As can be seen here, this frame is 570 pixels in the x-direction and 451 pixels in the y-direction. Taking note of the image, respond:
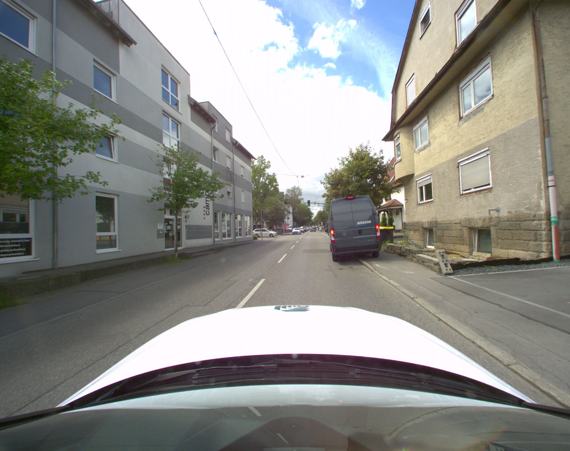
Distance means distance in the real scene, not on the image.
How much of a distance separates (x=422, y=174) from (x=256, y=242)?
17326 millimetres

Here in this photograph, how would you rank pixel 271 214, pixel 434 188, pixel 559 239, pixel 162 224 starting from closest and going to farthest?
1. pixel 559 239
2. pixel 434 188
3. pixel 162 224
4. pixel 271 214

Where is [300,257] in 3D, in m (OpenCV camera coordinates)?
(0.57, 1.70, 10.87)

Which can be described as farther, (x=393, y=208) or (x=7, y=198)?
(x=393, y=208)

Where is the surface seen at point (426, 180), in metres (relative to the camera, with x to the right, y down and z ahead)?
(7.77, -2.46, 12.04)

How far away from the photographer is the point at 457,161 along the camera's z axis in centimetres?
948

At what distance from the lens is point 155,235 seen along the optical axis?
1228cm

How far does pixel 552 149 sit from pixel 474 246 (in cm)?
415

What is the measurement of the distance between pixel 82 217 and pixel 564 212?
16.5 meters

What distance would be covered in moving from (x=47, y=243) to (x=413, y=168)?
1772cm

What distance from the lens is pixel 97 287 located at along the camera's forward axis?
21.1ft

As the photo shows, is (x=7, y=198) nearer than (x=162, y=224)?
Yes

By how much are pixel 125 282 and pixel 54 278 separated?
1.68 m

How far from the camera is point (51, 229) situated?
7674mm

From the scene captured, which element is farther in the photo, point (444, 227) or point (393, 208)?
point (393, 208)

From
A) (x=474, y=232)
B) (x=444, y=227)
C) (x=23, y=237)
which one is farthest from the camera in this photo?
(x=444, y=227)

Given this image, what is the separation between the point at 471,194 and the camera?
8773mm

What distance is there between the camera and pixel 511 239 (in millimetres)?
7145

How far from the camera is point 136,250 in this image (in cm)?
1099

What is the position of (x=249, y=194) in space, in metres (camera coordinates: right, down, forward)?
(-5.08, -3.81, 27.40)

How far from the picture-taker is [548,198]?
6.10 meters

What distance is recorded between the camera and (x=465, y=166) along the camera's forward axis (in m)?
9.11

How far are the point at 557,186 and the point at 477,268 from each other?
10.9ft
